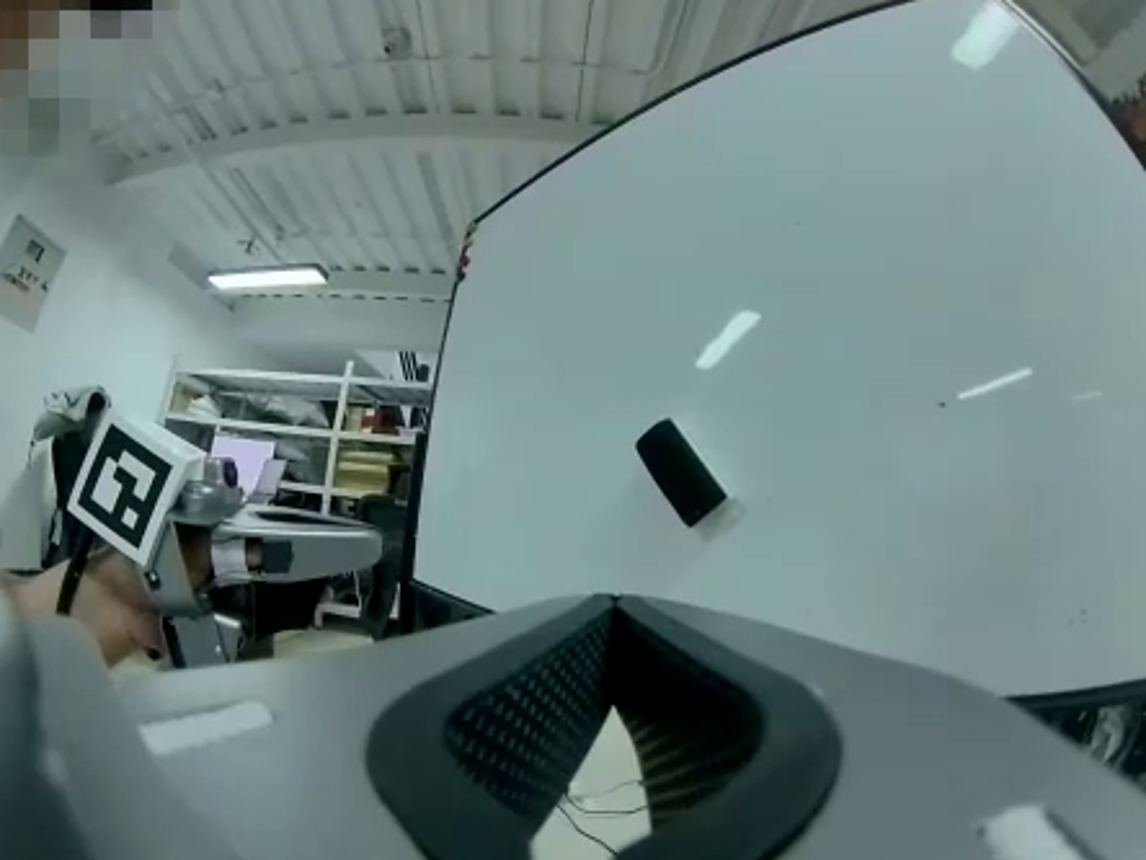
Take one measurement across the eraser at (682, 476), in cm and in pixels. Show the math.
True size ~ 11.2 cm
Opposite edges: (648, 431), (712, 516)
Apparent size = sqrt((712 - 648)**2 + (516 - 431)**2) = 106 px
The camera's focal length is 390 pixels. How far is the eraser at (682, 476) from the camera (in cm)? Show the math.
Distance = focal length * true size / apparent size = 390 * 11.2 / 106 = 41.2 cm
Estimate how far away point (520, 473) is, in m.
0.578
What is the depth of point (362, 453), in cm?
237.8
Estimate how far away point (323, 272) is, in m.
2.401
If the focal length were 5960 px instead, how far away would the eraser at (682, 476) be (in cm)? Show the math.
Distance = focal length * true size / apparent size = 5960 * 11.2 / 106 = 629.7 cm
